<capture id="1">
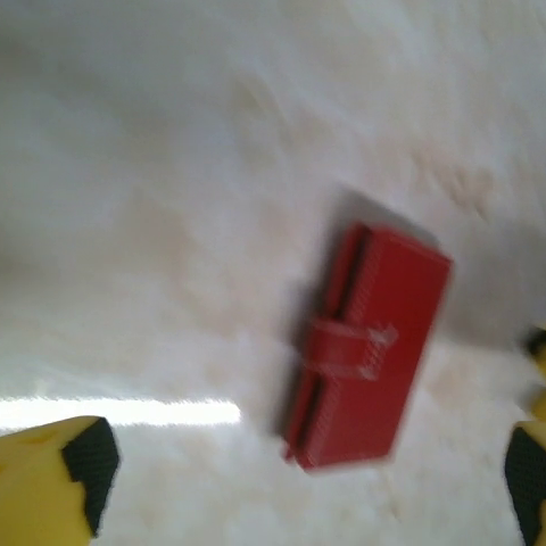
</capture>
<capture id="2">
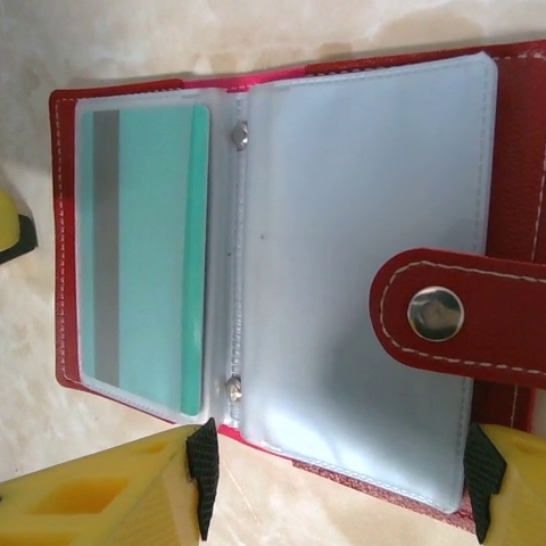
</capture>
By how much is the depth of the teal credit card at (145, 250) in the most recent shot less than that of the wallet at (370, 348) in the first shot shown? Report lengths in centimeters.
5.6
